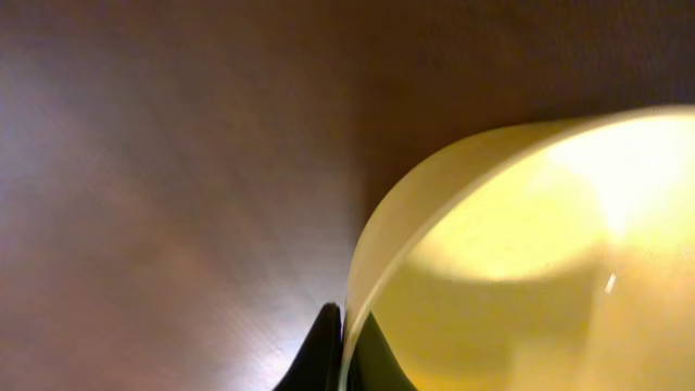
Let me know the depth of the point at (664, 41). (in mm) About 102 millimetres.
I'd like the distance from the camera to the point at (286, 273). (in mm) 127 millimetres.
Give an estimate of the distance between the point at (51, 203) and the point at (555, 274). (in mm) Around 178 millimetres, point to point.
